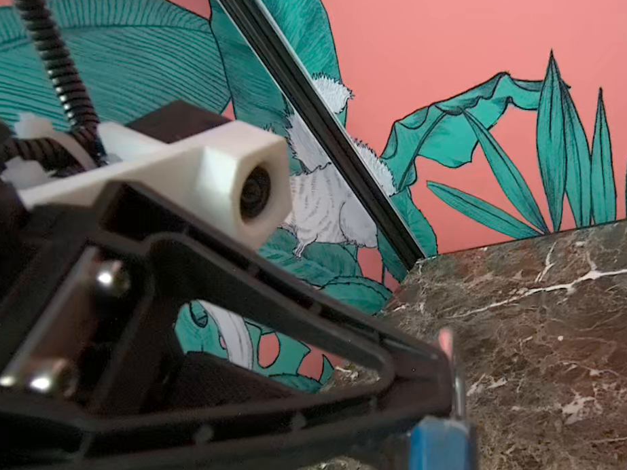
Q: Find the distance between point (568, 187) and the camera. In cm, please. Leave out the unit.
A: 52.5
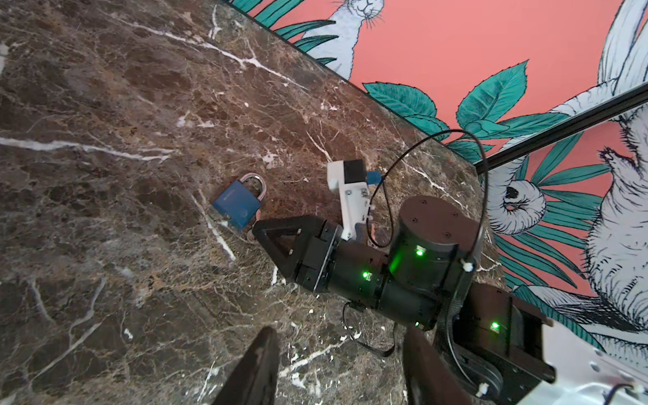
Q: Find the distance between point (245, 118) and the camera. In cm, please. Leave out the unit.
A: 40.4
